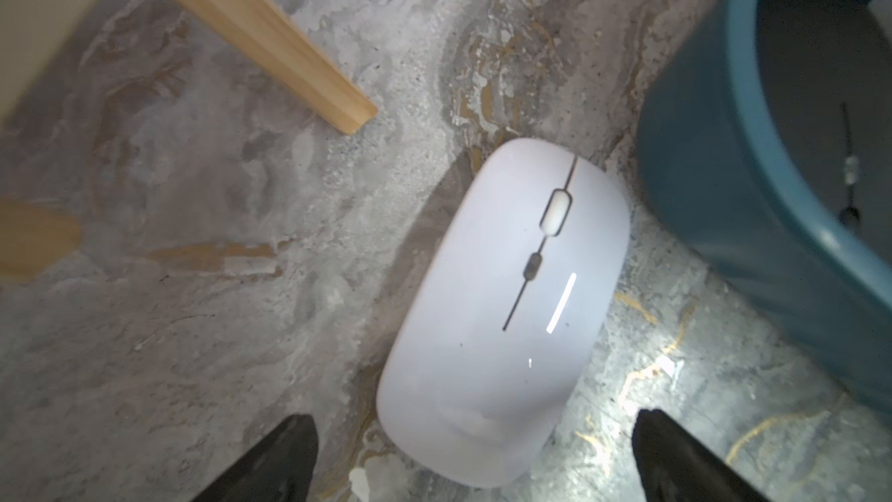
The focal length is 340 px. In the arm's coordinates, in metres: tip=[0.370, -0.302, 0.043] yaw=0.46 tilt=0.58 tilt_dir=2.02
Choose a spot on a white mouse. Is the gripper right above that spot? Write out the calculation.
White mouse: at (488, 359)
Where the gripper would land: (475, 415)
Gap right in the picture: about 0.004 m
Gap up in the picture: about 0.015 m
Picture right, in the arm's axes = (cos(yaw), sin(yaw)) = (cos(0.46), sin(0.46)) = (0.896, 0.444)
Picture up, in the arm's axes = (-sin(yaw), cos(yaw)) = (-0.444, 0.896)
Move = gap right * picture right + gap up * picture up = 0.004 * (0.896, 0.444) + 0.015 * (-0.444, 0.896) = (-0.003, 0.015) m
Target = tip + move = (0.370, -0.302) + (-0.003, 0.015) = (0.367, -0.287) m
Distance to move = sqrt((-0.003)^2 + 0.015^2) = 0.015 m
Lined up (within 0.02 m)? 0.015 < 0.02, so yes
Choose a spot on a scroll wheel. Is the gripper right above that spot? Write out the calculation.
Scroll wheel: at (551, 221)
Where the gripper would land: (475, 415)
Gap right in the picture: about 0.023 m
Gap up in the picture: about 0.053 m
Picture right, in the arm's axes = (cos(yaw), sin(yaw)) = (cos(0.46), sin(0.46)) = (0.896, 0.444)
Picture up, in the arm's axes = (-sin(yaw), cos(yaw)) = (-0.444, 0.896)
Move = gap right * picture right + gap up * picture up = 0.023 * (0.896, 0.444) + 0.053 * (-0.444, 0.896) = (-0.003, 0.058) m
Target = tip + move = (0.370, -0.302) + (-0.003, 0.058) = (0.367, -0.244) m
Distance to move = sqrt((-0.003)^2 + 0.058^2) = 0.058 m
Lined up (within 0.02 m)? 0.058 >= 0.02, so no
